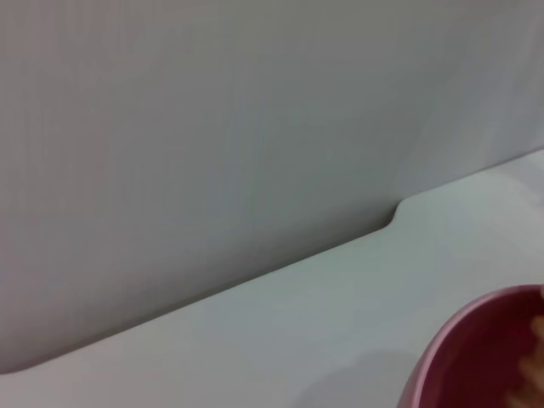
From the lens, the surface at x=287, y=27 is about 30cm away.
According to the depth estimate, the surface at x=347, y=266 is 42cm from the camera.
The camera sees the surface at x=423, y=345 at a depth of 36cm.
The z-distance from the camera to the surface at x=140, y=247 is 34cm.
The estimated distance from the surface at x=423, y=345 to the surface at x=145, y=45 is 27cm.
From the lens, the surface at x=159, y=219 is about 33cm away.
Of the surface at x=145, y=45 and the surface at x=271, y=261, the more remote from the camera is the surface at x=271, y=261.
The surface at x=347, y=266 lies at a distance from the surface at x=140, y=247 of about 17cm.
